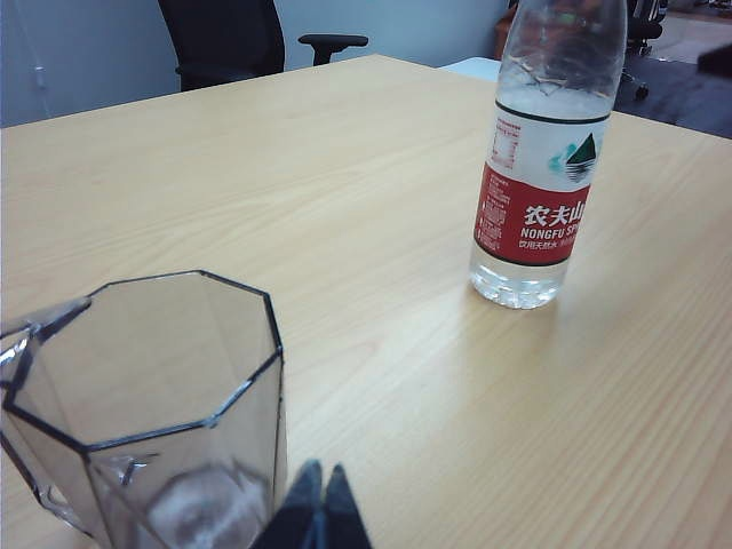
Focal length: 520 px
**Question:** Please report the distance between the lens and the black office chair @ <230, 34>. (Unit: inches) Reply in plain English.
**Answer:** I'd say 62.6 in.

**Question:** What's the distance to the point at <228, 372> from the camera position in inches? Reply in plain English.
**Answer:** Its depth is about 8.6 in.

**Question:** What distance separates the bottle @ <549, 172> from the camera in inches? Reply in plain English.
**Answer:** 11.4 in.

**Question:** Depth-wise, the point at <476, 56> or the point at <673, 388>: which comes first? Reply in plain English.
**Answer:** Going with the point at <673, 388>.

